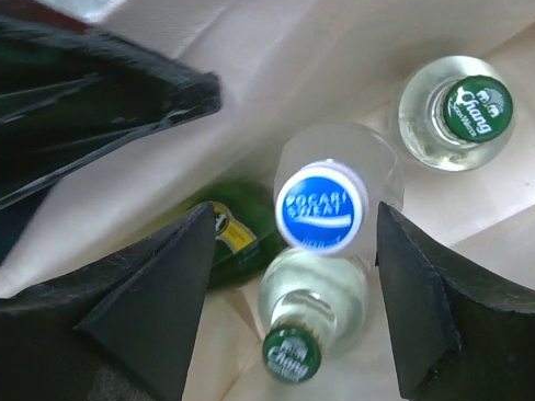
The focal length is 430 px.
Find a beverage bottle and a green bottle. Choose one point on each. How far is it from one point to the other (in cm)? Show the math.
Beverage bottle: at (452, 112), depth ≈ 17.3 cm
Green bottle: at (248, 239), depth ≈ 25.4 cm
Offset in the image plane ≈ 11.5 cm
Depth offset = 25.4 − 17.3 = 8.1 cm
Straight-line distance = √(offset in the image plane² + depth offset²) = √(11.5² + 8.1²) = 14.1 cm
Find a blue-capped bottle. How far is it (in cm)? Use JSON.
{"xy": [338, 170], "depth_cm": 14.4}
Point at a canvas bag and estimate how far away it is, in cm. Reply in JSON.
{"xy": [314, 2], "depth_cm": 13.3}
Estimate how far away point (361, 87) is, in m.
0.269
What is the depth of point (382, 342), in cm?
25.5
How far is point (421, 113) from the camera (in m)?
0.212
